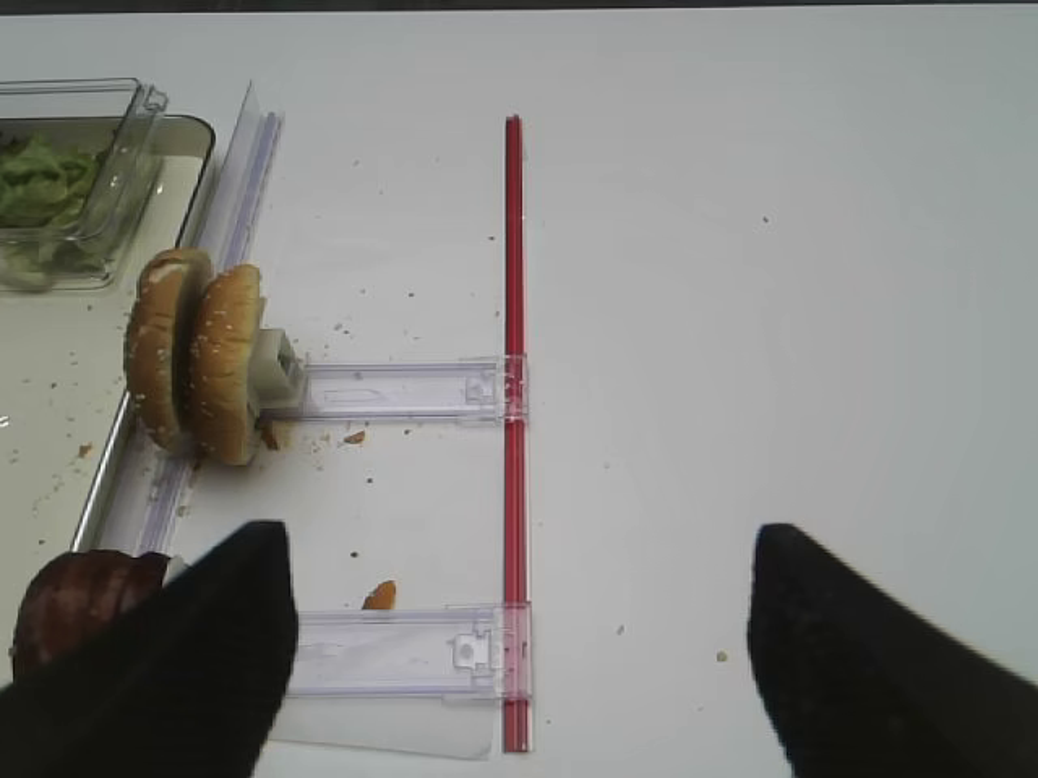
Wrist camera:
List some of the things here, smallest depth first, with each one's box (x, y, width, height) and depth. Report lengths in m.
1. red rod: [503, 115, 27, 639], 0.316 m
2. sesame burger bun: [123, 248, 89, 204], 0.326 m
3. clear plastic rail: [287, 603, 243, 97], 0.330 m
4. sesame burger bun: [188, 264, 76, 201], 0.335 m
5. brown crumb: [362, 580, 34, 29], 0.344 m
6. metal tray: [0, 117, 214, 517], 0.415 m
7. green lettuce: [0, 136, 102, 153], 0.462 m
8. clear plastic container: [0, 79, 167, 213], 0.487 m

